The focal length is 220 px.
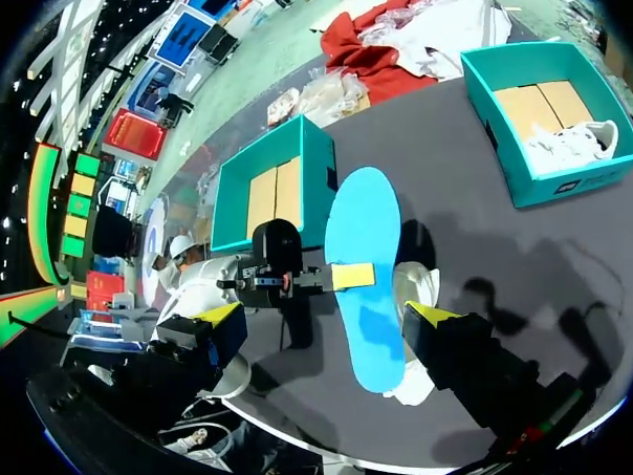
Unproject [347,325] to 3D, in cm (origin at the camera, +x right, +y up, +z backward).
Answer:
(3.2, -9.3, -22.1)

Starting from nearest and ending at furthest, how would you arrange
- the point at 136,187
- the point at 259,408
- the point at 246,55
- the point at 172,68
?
1. the point at 259,408
2. the point at 246,55
3. the point at 172,68
4. the point at 136,187

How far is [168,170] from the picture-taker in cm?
460.1

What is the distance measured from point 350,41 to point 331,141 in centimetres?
147.7

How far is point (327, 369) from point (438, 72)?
5.791 ft

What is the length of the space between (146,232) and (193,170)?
10.804 feet

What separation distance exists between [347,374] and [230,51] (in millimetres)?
6728

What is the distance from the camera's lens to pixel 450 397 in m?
0.302

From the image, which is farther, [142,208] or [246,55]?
[142,208]

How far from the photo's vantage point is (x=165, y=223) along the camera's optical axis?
4.138 m

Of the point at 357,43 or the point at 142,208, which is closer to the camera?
the point at 357,43

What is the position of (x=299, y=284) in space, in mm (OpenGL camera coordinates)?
(-19, -51, -236)

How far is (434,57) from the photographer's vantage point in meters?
1.046

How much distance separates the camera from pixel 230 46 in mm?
3902

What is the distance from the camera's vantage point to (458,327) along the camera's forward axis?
0.223 ft

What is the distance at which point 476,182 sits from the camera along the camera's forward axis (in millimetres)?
352

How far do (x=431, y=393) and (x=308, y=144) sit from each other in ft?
2.006

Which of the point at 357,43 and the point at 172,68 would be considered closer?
the point at 357,43

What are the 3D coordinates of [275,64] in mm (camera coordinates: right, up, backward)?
(-640, 2557, -2534)

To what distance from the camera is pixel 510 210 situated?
11.89 inches

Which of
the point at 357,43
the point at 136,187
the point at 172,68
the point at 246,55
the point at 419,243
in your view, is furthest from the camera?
the point at 136,187

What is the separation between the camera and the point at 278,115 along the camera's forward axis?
6.378ft

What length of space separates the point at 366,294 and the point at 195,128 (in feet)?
17.322
